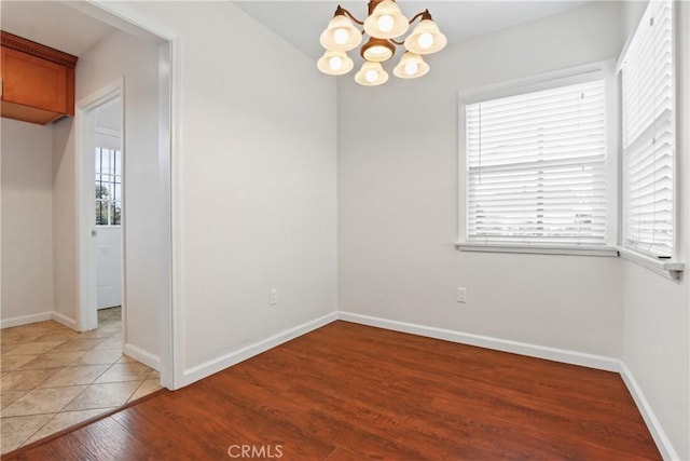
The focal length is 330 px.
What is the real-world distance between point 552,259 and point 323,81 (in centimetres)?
270

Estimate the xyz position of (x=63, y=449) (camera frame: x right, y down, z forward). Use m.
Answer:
(-1.32, 1.02, 1.52)

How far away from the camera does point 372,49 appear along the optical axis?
1.93 meters

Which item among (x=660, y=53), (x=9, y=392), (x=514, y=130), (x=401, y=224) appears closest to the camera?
(x=660, y=53)

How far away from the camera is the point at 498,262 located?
8.96ft

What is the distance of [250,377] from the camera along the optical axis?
225 centimetres

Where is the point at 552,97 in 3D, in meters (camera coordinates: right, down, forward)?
(1.61, -1.03, 2.53)

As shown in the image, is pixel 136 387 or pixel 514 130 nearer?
pixel 136 387

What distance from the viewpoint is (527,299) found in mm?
2617

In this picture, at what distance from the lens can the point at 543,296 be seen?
255cm

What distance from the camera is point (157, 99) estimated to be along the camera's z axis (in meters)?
2.29

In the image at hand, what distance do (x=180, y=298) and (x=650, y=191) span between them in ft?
9.14

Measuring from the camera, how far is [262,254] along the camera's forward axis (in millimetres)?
2738

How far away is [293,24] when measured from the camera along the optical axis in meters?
2.71

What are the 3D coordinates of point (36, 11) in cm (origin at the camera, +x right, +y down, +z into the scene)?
(-236, -167, 249)

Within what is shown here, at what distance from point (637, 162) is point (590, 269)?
2.66ft

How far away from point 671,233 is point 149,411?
2.75m

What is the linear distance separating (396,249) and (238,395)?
6.20 feet

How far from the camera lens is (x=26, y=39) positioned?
2.87m

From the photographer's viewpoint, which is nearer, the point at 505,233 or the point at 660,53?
the point at 660,53

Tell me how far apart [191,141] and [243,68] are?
0.81 m

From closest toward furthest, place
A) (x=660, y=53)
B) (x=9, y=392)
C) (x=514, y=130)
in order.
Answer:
(x=660, y=53) → (x=9, y=392) → (x=514, y=130)

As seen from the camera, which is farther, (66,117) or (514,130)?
(66,117)
